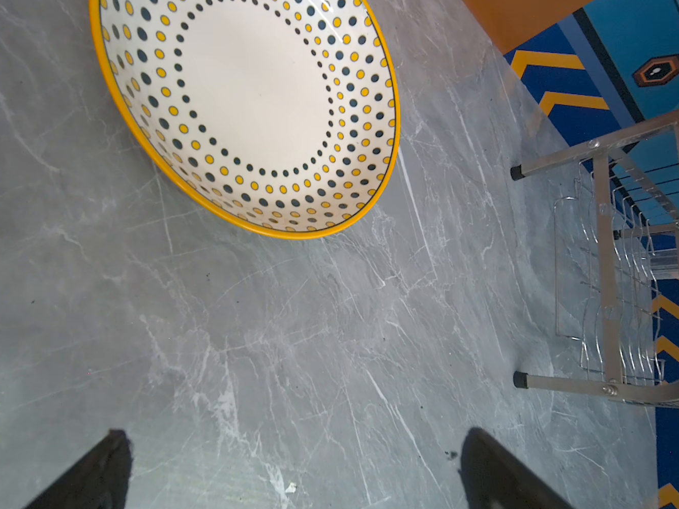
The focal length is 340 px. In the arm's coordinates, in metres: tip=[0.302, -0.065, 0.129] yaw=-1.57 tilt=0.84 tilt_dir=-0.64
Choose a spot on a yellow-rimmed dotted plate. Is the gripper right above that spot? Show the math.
Yellow-rimmed dotted plate: at (241, 45)
Going straight down, the gripper lands at: (186, 383)
Offset right in the image ≈ 0.021 m
Offset up in the image ≈ 0.198 m
Image right, in the arm's axes = (cos(yaw), sin(yaw)) = (cos(-1.57), sin(-1.57)) = (0.001, -1.000)
Image up, in the arm's axes = (-sin(yaw), cos(yaw)) = (1.000, 0.001)
Move = offset right * image right + offset up * image up = 0.021 * (0.001, -1.000) + 0.198 * (1.000, 0.001) = (0.198, -0.021) m
Target = tip + move = (0.302, -0.065) + (0.198, -0.021) = (0.500, -0.086) m
Length of the move = sqrt(0.198^2 + (-0.021)^2) = 0.199 m
Lined up (within 0.02 m)? 0.199 >= 0.02, so no
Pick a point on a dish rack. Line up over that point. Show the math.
Dish rack: at (607, 254)
Going straight down, the gripper lands at: (186, 383)
Offset right in the image ≈ 0.376 m
Offset up in the image ≈ 0.089 m
Image right, in the arm's axes = (cos(yaw), sin(yaw)) = (cos(-1.57), sin(-1.57)) = (0.001, -1.000)
Image up, in the arm's axes = (-sin(yaw), cos(yaw)) = (1.000, 0.001)
Move = offset right * image right + offset up * image up = 0.376 * (0.001, -1.000) + 0.089 * (1.000, 0.001) = (0.089, -0.376) m
Target = tip + move = (0.302, -0.065) + (0.089, -0.376) = (0.391, -0.441) m
Length of the move = sqrt(0.089^2 + (-0.376)^2) = 0.386 m
Lined up to begin with (within 0.02 m)? 0.386 >= 0.02, so no
